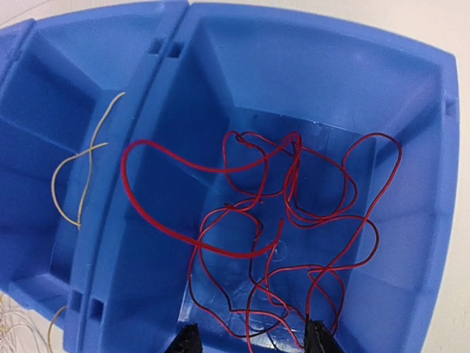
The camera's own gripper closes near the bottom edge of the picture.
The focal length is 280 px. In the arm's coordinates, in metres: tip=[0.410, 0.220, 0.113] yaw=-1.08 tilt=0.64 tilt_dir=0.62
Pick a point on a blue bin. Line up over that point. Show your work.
Blue bin: pixel (204, 71)
Spot straight below the gripper: (266, 288)
Gap right in the image ~ -0.030 m
Gap up in the image ~ 0.137 m
Image right, in the arm's axes = (cos(yaw), sin(yaw)) = (cos(-1.08), sin(-1.08)) = (0.471, -0.882)
Image up, in the arm's axes = (-sin(yaw), cos(yaw)) = (0.882, 0.471)
Move = gap right * image right + gap up * image up = -0.030 * (0.471, -0.882) + 0.137 * (0.882, 0.471) = (0.107, 0.091) m
Goal = tip + move = (0.410, 0.220) + (0.107, 0.091) = (0.517, 0.311) m
Length of the move = sqrt(0.107**2 + 0.091**2) = 0.140 m
Lined up to begin with (within 0.02 m)? 0.140 >= 0.02, so no
